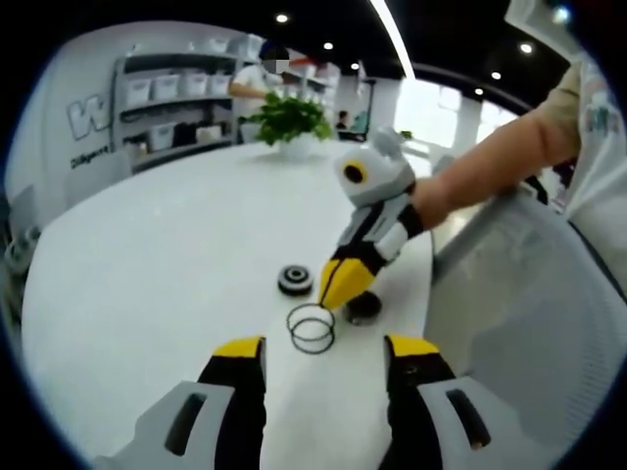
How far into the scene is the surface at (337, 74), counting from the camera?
about 3.574 m
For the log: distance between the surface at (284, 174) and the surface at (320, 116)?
about 0.344 m
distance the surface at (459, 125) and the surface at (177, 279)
about 5.439 m
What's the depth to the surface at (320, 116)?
about 0.761 m
